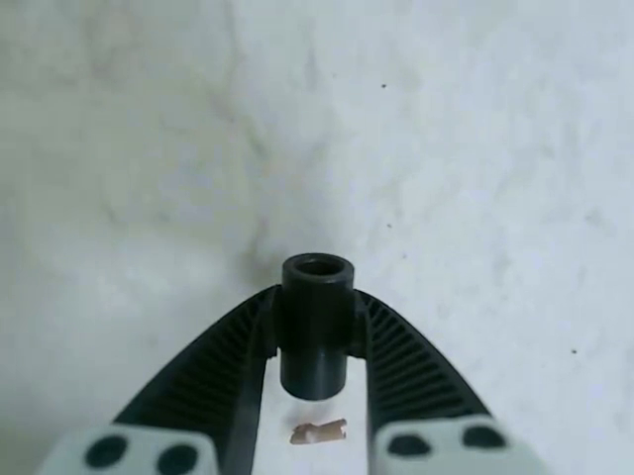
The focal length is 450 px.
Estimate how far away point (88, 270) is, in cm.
13.7
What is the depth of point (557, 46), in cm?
12.5
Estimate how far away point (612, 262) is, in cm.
14.3
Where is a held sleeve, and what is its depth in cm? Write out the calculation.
Pixel: (317, 337)
Edges: (317, 400), (322, 254)
Span in the image = sqrt((322 - 317)**2 + (400 - 254)**2) = 146 px
True span ~ 4.0 cm
Distance = focal length * true span / span in the image = 450 * 4.0 / 146 = 12.3 cm
